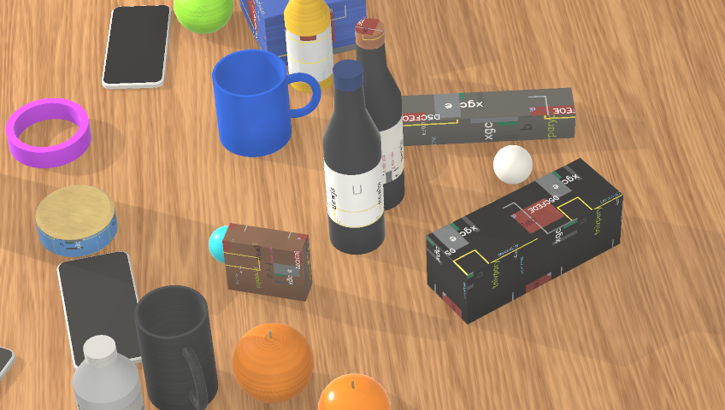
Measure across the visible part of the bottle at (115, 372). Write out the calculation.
Real size ≈ 5.9 cm
Endpoints: (74, 372), (138, 372)
Apparent size = 138 - 74 = 64 px
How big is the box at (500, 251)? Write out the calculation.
Real size ≈ 21.8 cm
Endpoints: (431, 288), (617, 189)
Apparent size = sqrt((617 - 431)^2 + (288 - 189)^2) = 211 px
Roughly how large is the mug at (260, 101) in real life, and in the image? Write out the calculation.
Real size ≈ 12.0 cm
Endpoints: (215, 107), (320, 95)
Apparent size = sqrt((320 - 215)^2 + (107 - 95)^2) = 106 px
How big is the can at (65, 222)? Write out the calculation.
Real size ≈ 8.3 cm
Endpoints: (38, 228), (115, 214)
Apparent size = sqrt((115 - 38)^2 + (228 - 214)^2) = 78 px
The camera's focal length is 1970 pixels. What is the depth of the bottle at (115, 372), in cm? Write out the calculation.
Depth = focal length * real size / apparent size = 1970 * 5.9 / 64 = 181.6 cm
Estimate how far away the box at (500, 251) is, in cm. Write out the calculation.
Depth = focal length * real size / apparent size = 1970 * 21.8 / 211 = 203.5 cm
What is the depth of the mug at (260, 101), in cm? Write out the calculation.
Depth = focal length * real size / apparent size = 1970 * 12.0 / 106 = 223.0 cm
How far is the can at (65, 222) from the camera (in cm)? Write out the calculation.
Depth = focal length * real size / apparent size = 1970 * 8.3 / 78 = 209.6 cm
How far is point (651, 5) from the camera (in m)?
2.389
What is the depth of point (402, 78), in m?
2.307
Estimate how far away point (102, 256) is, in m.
2.098
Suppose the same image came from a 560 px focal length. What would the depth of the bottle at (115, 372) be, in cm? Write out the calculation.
Depth = focal length * real size / apparent size = 560 * 5.9 / 64 = 51.6 cm
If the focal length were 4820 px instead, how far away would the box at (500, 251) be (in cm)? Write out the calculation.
Depth = focal length * real size / apparent size = 4820 * 21.8 / 211 = 498.0 cm
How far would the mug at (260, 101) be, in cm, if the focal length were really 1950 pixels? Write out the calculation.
Depth = focal length * real size / apparent size = 1950 * 12.0 / 106 = 220.8 cm
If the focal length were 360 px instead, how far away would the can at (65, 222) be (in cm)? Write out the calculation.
Depth = focal length * real size / apparent size = 360 * 8.3 / 78 = 38.3 cm
